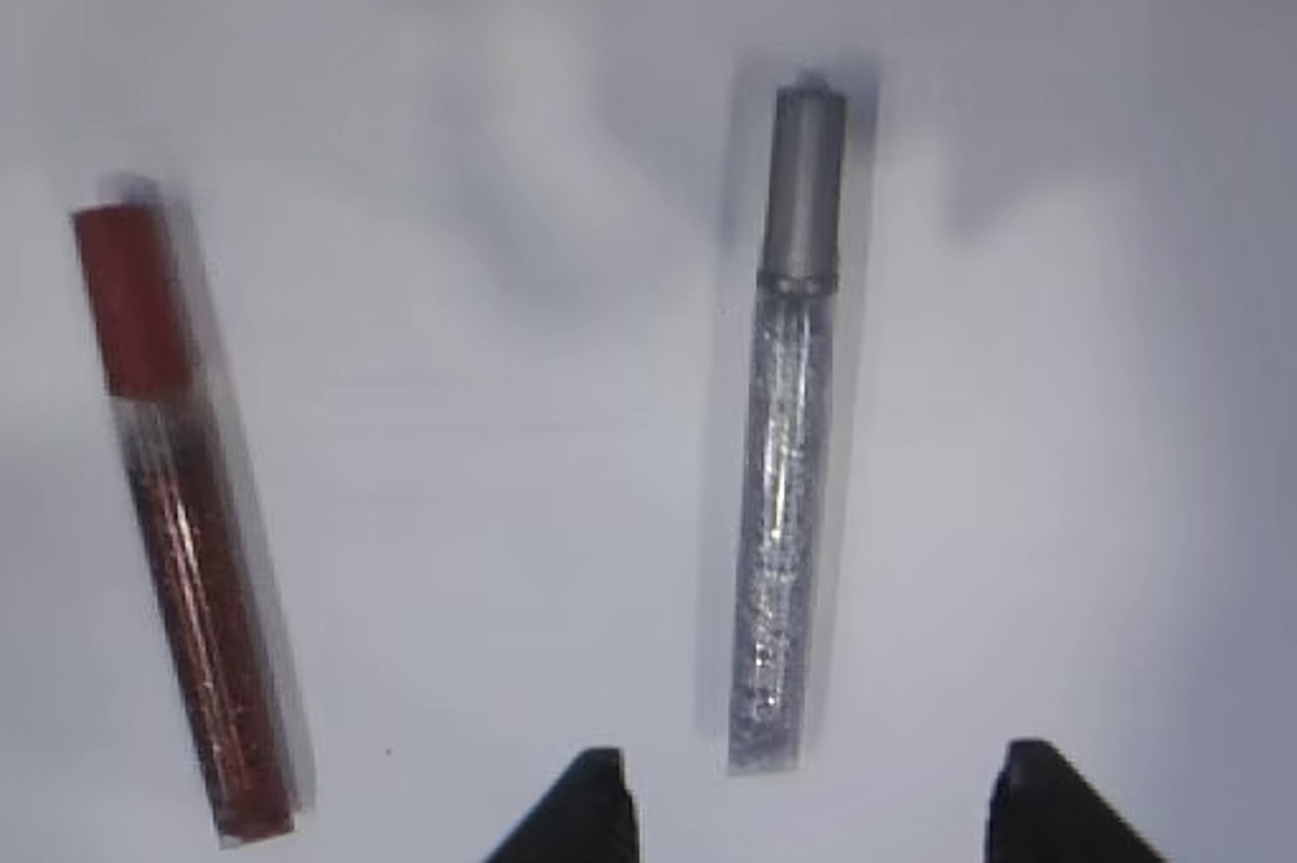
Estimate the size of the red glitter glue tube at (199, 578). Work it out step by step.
True size ≈ 12.6 cm
Opposite edges: (116, 205), (257, 839)
Size in pixels = √((257 − 116)² + (839 − 205)²) = 649 px
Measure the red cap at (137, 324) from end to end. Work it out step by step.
True size ≈ 3.3 cm
Opposite edges: (113, 206), (153, 397)
Size in pixels = √((153 − 113)² + (397 − 206)²) = 195 px
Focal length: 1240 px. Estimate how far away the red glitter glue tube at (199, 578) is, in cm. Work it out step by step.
Distance = focal length × true size ÷ size in pixels = 1240 × 12.6 ÷ 649 = 24.1 cm
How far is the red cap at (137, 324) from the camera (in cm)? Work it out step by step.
Distance = focal length × true size ÷ size in pixels = 1240 × 3.3 ÷ 195 = 21.0 cm
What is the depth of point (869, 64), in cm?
20.2
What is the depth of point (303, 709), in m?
0.26
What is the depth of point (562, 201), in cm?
21.4
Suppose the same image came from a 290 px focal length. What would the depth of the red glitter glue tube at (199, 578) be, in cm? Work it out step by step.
Distance = focal length × true size ÷ size in pixels = 290 × 12.6 ÷ 649 = 5.6 cm
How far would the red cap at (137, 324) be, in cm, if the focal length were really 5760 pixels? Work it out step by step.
Distance = focal length × true size ÷ size in pixels = 5760 × 3.3 ÷ 195 = 97.5 cm
